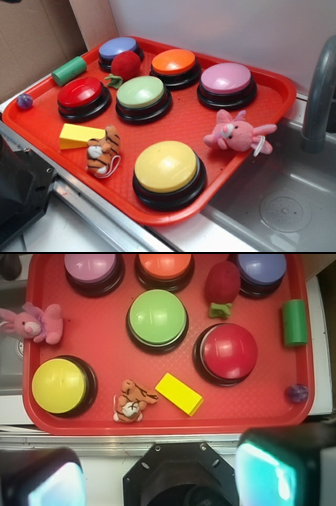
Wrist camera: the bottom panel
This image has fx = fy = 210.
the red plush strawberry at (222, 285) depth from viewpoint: 0.261 m
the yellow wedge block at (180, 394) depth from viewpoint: 0.276 m
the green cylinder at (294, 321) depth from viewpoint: 0.286 m
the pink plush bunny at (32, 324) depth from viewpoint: 0.247 m
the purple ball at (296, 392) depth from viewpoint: 0.281 m
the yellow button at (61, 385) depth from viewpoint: 0.248 m
